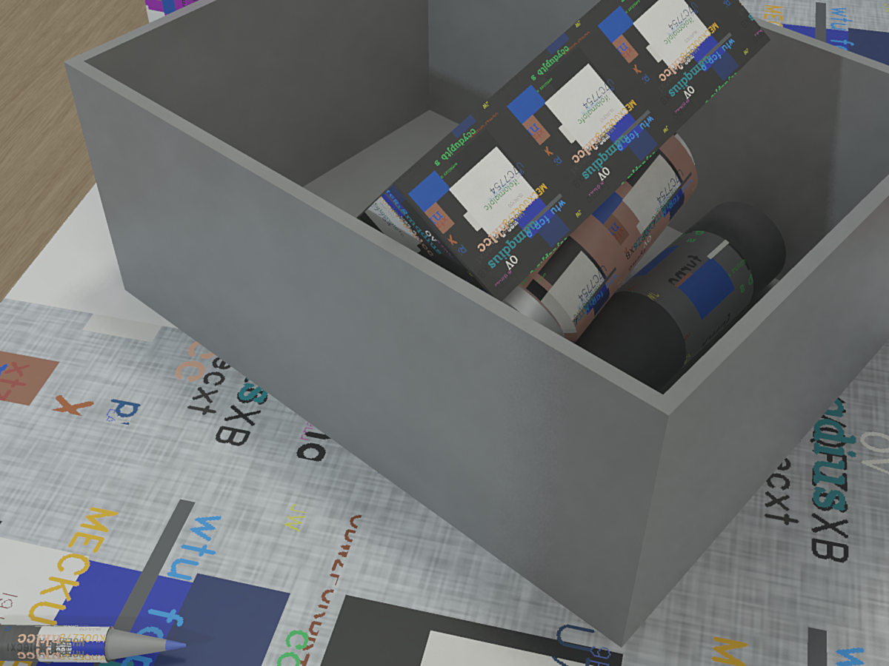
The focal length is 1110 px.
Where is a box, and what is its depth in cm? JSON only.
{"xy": [563, 136], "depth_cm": 52.4}
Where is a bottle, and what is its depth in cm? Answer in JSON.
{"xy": [687, 294], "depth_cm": 64.5}
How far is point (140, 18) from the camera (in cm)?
290.3
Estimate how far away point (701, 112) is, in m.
0.710
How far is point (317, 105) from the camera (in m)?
0.787
